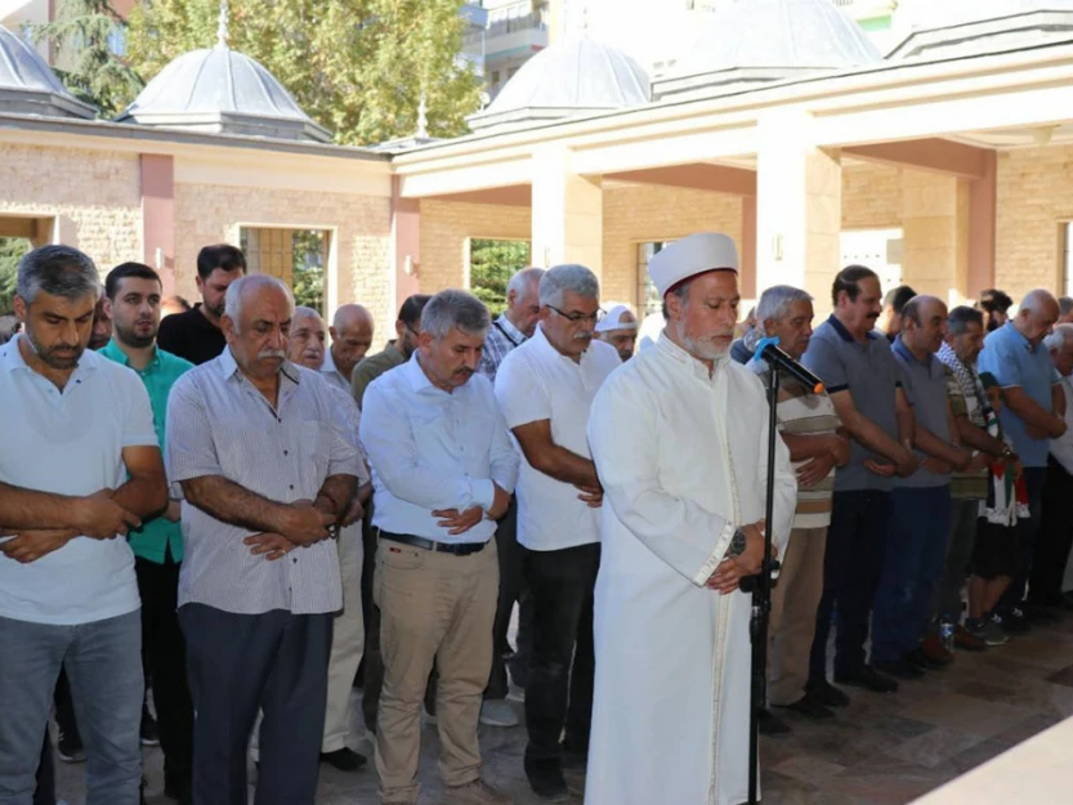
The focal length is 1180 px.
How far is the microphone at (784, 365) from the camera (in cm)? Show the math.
Opposite edges: (757, 344), (825, 389)
Actual size parallel to the image plane ≈ 24.3 cm
Size in the image = √((825 - 757)² + (389 - 344)²) = 82 px
Distance = focal length × actual size / size in the image = 1180 × 24.3 / 82 = 349.7 cm
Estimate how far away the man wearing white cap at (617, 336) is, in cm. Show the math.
Opposite edges: (601, 317), (634, 350)
Actual size parallel to the image plane ≈ 27.1 cm
Size in the image = √((634 - 601)² + (350 - 317)²) = 47 px
Distance = focal length × actual size / size in the image = 1180 × 27.1 / 47 = 680.4 cm
